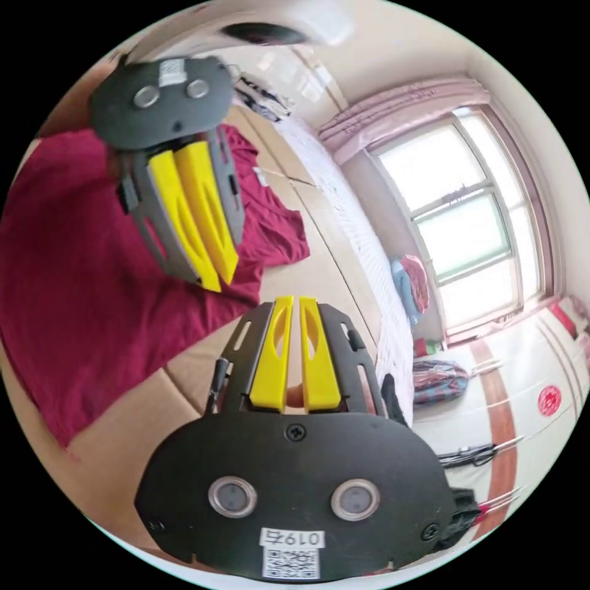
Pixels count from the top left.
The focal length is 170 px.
Find the distance between the point at (310, 452) and the camera. Answer in centimetres. -> 3.9 centimetres
Quick check: how far is the point at (372, 214) from the point at (425, 405)? Answer in centimetres. -> 320.7 centimetres
Where along the depth axis is the point at (157, 283), counting from the camera? Answer in centimetres. -> 20.2 centimetres
What's the z-distance of the point at (425, 405) from the camera? Answer in centimetres. -> 180.3 centimetres
